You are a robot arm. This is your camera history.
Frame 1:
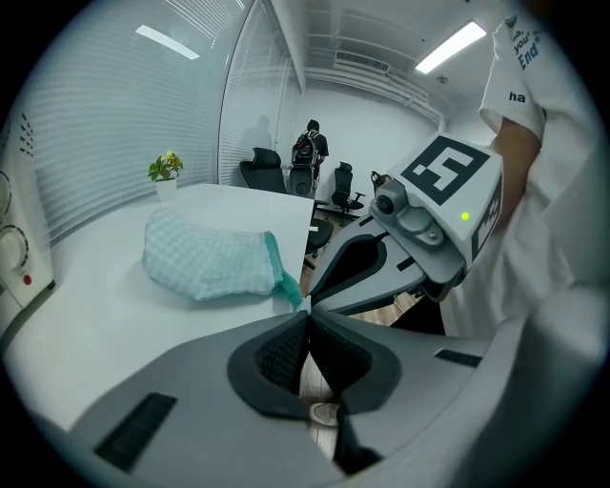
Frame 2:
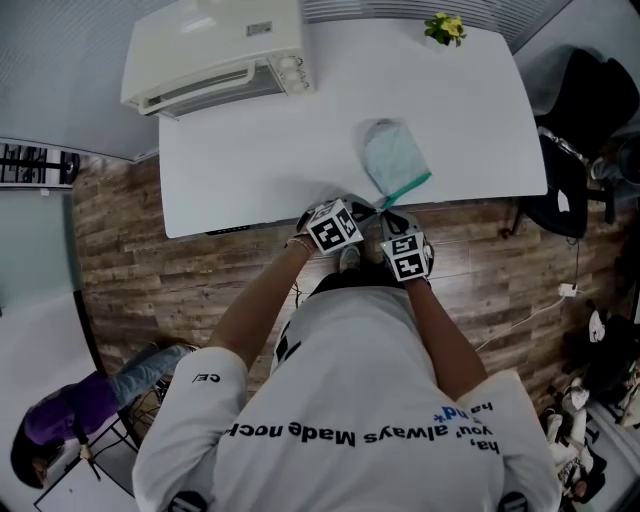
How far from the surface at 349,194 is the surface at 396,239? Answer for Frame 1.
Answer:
2.91 m.
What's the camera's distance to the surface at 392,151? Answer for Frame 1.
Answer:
2.47 m.
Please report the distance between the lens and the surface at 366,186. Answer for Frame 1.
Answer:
2.82 m.
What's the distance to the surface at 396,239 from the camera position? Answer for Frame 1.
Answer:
0.10 m.
